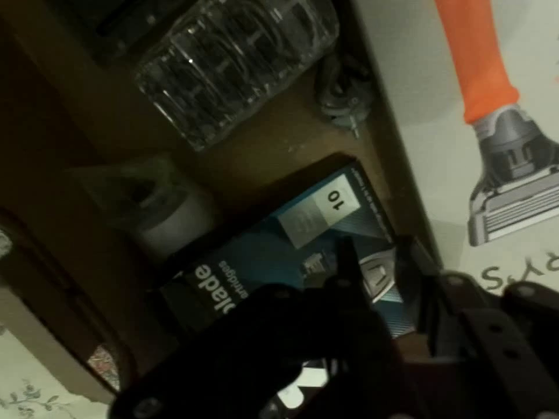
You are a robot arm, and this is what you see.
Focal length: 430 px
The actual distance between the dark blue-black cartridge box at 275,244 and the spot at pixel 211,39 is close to 0.09 m.
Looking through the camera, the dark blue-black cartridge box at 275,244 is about 0.19 m away.
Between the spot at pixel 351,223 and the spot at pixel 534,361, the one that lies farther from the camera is the spot at pixel 351,223.
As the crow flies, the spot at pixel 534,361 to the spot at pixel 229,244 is 0.13 m.
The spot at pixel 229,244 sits 0.19 m from the camera.
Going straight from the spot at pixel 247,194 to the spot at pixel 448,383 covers 0.15 m.
